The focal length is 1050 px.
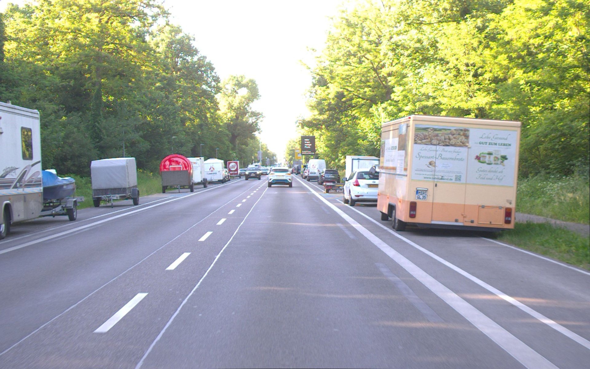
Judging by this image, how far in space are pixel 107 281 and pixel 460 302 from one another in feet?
15.6

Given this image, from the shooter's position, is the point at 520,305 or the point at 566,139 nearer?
the point at 520,305

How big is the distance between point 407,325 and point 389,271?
16.6 feet

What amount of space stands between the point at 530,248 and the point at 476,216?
3.45 metres

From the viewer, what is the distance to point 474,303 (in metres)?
11.9

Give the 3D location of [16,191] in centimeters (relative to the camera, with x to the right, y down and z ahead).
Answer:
(-631, 25, 2400)

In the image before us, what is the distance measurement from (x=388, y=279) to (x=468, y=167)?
9.94 meters

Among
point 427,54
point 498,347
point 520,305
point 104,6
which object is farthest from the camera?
point 104,6

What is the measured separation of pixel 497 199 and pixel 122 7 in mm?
52714

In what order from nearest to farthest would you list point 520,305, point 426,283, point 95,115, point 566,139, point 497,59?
point 520,305 < point 426,283 < point 566,139 < point 497,59 < point 95,115

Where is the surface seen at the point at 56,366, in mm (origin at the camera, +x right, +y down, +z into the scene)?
(-1815, 1411, 8062)

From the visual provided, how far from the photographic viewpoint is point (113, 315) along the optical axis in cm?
1079

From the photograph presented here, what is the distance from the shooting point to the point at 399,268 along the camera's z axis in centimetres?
1580

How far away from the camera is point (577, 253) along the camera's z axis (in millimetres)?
20285

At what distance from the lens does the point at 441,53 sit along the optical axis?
6063 cm

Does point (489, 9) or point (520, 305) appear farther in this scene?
point (489, 9)

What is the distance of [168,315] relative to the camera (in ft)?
35.2

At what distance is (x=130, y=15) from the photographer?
7394cm

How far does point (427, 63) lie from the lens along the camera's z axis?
6224 centimetres

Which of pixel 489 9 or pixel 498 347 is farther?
pixel 489 9

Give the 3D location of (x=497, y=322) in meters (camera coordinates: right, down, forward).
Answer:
(2.02, 1.40, 10.42)

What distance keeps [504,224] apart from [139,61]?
5420cm

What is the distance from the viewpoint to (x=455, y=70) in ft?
197
